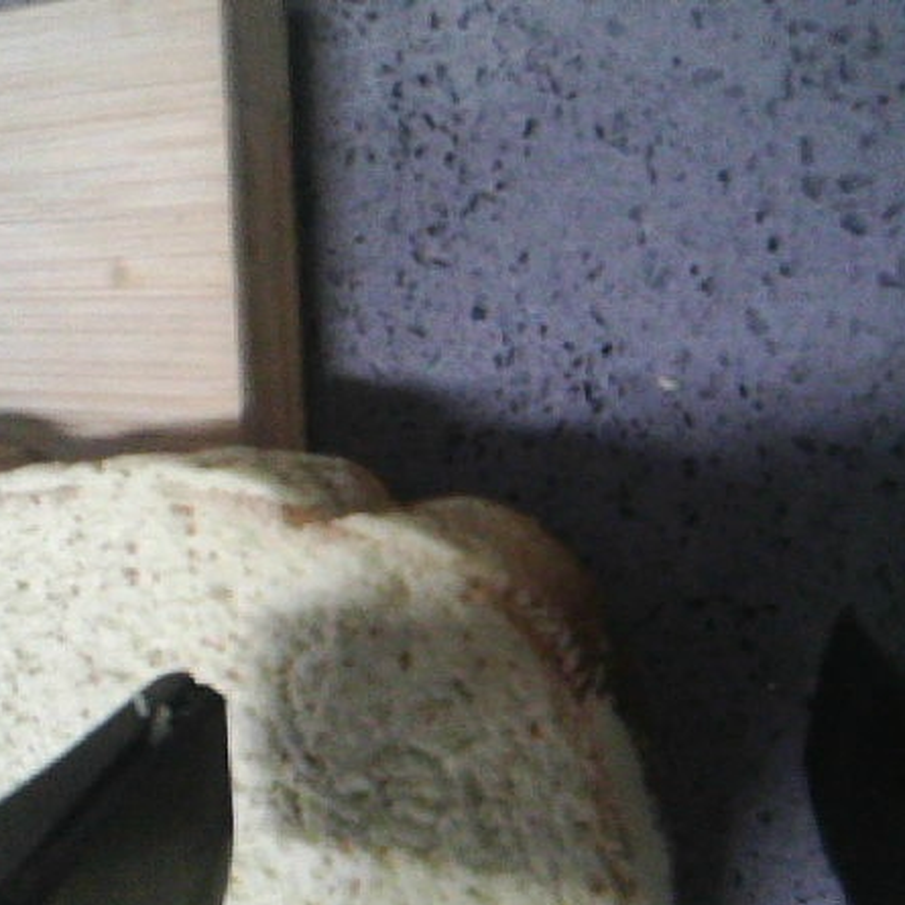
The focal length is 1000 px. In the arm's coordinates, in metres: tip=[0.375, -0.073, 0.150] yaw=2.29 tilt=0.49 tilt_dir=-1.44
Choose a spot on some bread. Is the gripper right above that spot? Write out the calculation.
Bread: at (446, 814)
Spot straight below the gripper: (536, 722)
Gap right in the image ≈ -0.013 m
Gap up in the image ≈ -0.014 m
Image right, in the arm's axes = (cos(yaw), sin(yaw)) = (cos(2.29), sin(2.29)) = (-0.659, 0.752)
Image up, in the arm's axes = (-sin(yaw), cos(yaw)) = (-0.752, -0.659)
Move = gap right × image right + gap up × image up = -0.013 × (-0.659, 0.752) + (-0.014) × (-0.752, -0.659) = (0.019, -0.001) m
New position = tip + move = (0.375, -0.073) + (0.019, -0.001) = (0.394, -0.074) m
Length of the move = √(0.019² + (-0.001)²) = 0.019 m
Lined up (within 0.02 m)? 0.019 < 0.02, so yes
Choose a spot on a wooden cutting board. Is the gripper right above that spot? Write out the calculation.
Wooden cutting board: at (72, 212)
Spot straight below the gripper: (536, 722)
Gap right in the image ≈ -0.083 m
Gap up in the image ≈ 0.070 m
Image right, in the arm's axes = (cos(yaw), sin(yaw)) = (cos(2.29), sin(2.29)) = (-0.659, 0.752)
Image up, in the arm's axes = (-sin(yaw), cos(yaw)) = (-0.752, -0.659)
Move = gap right × image right + gap up × image up = -0.083 × (-0.659, 0.752) + 0.070 × (-0.752, -0.659) = (0.002, -0.109) m
New position = tip + move = (0.375, -0.073) + (0.002, -0.109) = (0.377, -0.182) m
Length of the move = √(0.002² + (-0.109)²) = 0.109 m
Lined up (within 0.02 m)? 0.109 ≥ 0.02, so no
